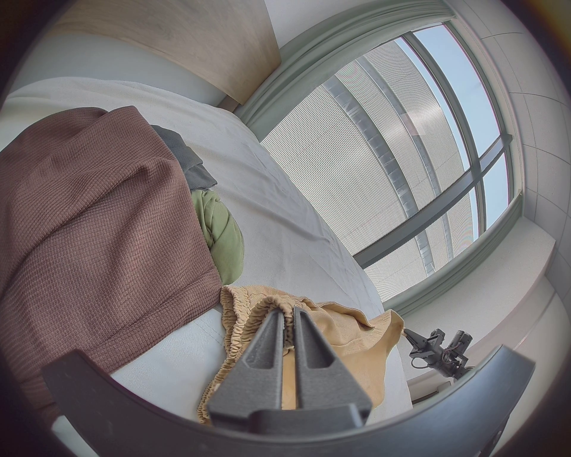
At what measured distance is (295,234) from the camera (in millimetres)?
466

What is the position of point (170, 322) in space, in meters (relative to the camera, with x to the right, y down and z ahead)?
(-0.081, 0.066, 0.083)

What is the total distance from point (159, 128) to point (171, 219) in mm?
151

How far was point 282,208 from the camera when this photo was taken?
512mm

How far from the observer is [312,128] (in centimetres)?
94.6

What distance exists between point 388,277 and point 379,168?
1098 mm

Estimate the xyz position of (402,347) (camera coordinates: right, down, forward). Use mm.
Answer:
(1338, 1365, 1217)

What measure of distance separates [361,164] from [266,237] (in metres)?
1.046

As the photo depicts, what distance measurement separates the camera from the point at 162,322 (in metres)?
0.078

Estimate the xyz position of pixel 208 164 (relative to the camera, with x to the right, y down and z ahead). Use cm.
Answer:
(-16.6, -13.9, 29.9)

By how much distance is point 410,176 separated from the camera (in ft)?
3.335

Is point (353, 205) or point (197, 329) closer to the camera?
point (197, 329)

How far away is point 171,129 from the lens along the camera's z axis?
0.247 meters

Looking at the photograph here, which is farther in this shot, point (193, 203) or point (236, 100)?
point (236, 100)

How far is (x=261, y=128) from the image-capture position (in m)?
0.892

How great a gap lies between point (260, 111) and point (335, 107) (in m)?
0.505

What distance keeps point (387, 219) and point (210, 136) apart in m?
1.413

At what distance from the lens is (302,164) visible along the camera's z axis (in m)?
1.072

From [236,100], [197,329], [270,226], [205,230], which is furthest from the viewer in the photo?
[236,100]

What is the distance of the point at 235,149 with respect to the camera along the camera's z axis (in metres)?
0.482

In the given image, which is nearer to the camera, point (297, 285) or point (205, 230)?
point (205, 230)

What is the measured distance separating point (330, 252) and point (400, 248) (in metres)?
1.045

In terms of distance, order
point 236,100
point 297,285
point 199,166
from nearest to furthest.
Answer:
point 199,166
point 297,285
point 236,100
